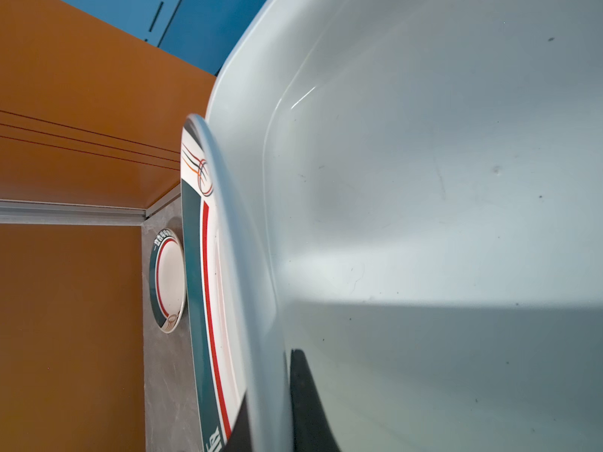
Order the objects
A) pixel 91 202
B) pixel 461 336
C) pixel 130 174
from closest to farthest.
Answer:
pixel 461 336 < pixel 130 174 < pixel 91 202

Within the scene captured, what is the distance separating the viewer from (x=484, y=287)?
0.181 meters

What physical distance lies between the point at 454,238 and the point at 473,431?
0.123m

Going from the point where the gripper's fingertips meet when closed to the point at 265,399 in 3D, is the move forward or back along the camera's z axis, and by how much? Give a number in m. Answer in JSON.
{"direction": "back", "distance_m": 0.024}

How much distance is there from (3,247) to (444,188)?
86.6cm

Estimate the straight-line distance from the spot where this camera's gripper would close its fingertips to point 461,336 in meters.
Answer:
0.154

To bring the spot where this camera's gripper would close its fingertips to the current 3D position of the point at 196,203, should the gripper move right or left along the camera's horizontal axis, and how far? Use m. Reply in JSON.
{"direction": "left", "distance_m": 0.067}

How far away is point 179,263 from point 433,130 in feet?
1.602

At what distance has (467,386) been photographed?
18.7 centimetres

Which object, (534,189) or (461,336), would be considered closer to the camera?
(534,189)

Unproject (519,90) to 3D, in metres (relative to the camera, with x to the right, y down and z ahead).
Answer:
(0.136, -0.080, 0.170)

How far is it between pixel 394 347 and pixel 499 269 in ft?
0.312

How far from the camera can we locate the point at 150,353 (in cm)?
62.5

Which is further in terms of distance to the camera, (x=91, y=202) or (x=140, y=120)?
(x=91, y=202)

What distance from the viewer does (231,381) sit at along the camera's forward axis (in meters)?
0.169

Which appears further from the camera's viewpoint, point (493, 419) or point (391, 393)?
point (391, 393)

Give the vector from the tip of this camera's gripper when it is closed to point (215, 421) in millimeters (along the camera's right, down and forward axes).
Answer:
(-50, 77, 77)

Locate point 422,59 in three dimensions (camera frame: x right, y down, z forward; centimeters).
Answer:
(9.3, -12.2, 20.4)

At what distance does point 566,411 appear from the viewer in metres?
0.158

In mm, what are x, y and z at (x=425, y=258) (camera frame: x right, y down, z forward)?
(93, 23, 204)

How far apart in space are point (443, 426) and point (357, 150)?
21.2cm

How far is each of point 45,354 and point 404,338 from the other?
0.786m

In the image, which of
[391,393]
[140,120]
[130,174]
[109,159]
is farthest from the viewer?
[130,174]

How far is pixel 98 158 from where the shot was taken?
42.2cm

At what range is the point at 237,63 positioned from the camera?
237 mm

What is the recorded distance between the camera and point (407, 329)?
21.2 centimetres

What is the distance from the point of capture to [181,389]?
0.500m
